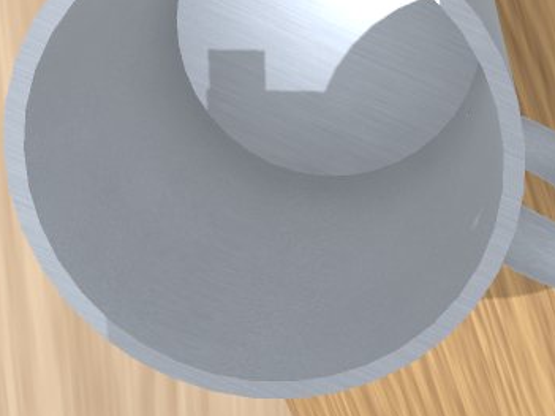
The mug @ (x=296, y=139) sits 10.2 in from the camera.
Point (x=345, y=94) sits 10.0 in from the camera.
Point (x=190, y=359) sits 6.8 in from the camera.
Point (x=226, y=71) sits 10.1 in from the camera.
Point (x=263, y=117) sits 10.2 in from the camera.
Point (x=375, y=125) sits 10.0 in from the camera.
